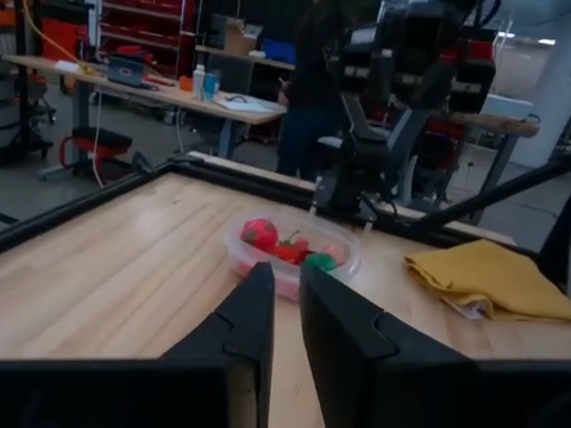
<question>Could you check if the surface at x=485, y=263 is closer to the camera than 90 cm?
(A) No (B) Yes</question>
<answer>B</answer>
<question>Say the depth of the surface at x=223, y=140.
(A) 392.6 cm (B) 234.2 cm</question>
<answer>B</answer>
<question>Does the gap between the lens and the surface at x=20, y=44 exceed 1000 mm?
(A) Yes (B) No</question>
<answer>A</answer>
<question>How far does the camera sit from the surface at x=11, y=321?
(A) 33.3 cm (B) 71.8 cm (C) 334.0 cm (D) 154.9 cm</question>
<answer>A</answer>
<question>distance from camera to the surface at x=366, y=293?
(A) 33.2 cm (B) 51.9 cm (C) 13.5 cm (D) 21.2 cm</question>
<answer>B</answer>
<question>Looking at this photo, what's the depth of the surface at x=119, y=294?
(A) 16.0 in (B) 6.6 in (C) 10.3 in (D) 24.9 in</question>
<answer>A</answer>
